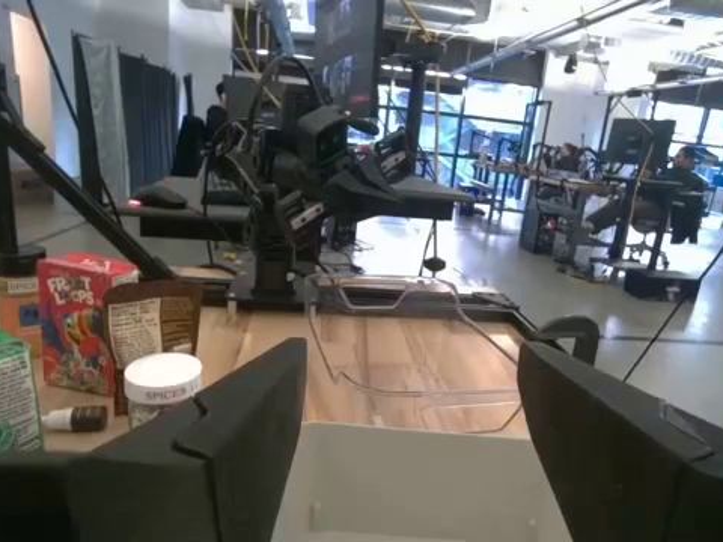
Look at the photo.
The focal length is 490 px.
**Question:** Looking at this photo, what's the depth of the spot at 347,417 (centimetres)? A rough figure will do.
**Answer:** approx. 46 cm

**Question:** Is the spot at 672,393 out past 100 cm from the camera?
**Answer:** yes

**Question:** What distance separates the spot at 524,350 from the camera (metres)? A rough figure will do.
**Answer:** approx. 0.10 m

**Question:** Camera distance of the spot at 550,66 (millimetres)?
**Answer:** approx. 4683 mm

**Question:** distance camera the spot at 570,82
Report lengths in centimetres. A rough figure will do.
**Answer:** approx. 469 cm

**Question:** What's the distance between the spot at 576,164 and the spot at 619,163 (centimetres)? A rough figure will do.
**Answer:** approx. 65 cm

